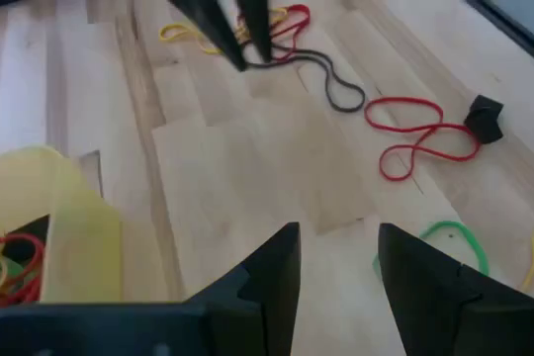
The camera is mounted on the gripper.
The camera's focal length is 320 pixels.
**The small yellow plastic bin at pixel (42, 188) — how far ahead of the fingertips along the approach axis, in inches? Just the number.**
3.4

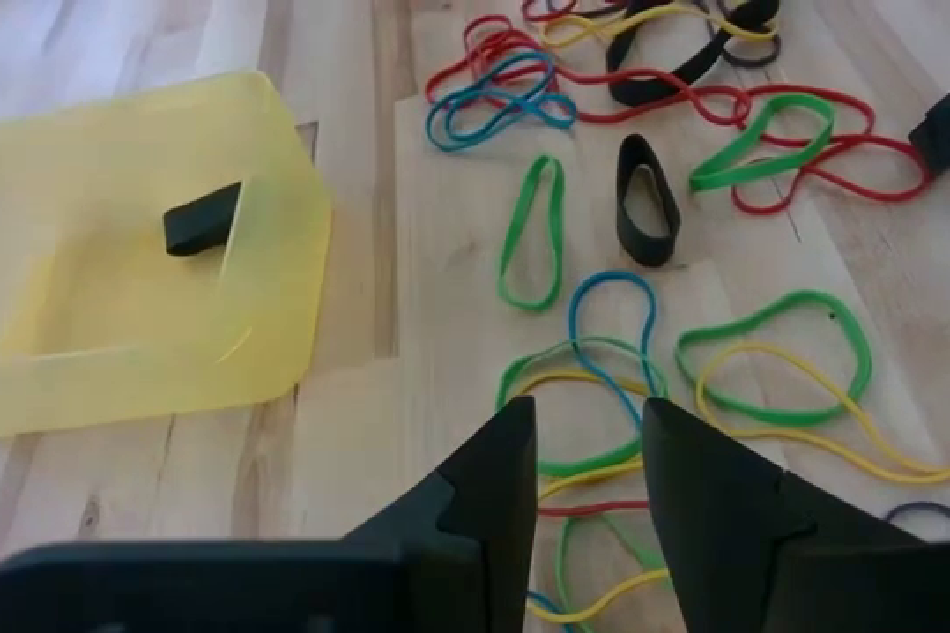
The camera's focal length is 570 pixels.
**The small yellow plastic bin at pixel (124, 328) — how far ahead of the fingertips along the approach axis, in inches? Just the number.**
5.8

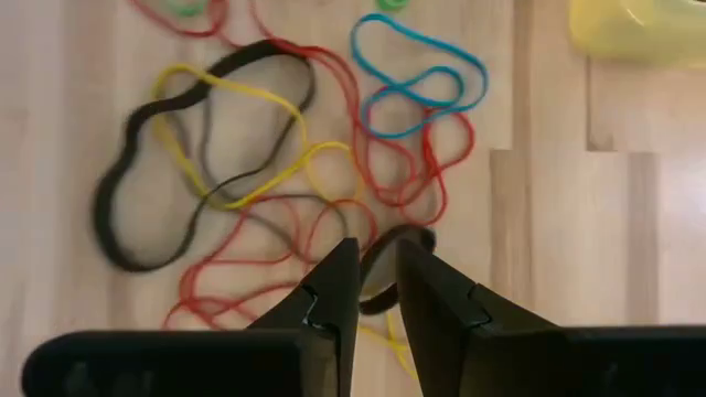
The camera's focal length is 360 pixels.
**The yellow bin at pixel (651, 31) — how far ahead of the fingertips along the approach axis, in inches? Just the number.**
3.6

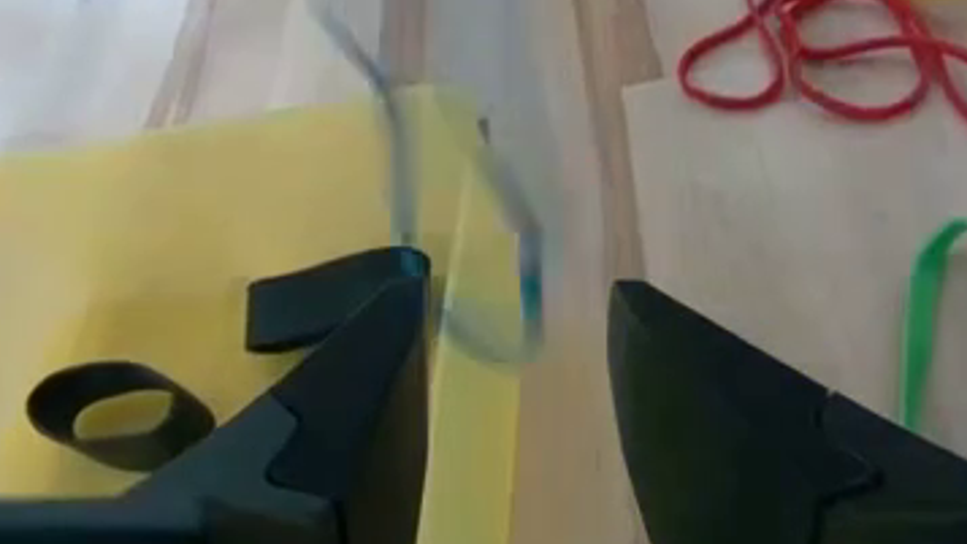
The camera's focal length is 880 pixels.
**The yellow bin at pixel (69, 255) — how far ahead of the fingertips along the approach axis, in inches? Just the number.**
6.2

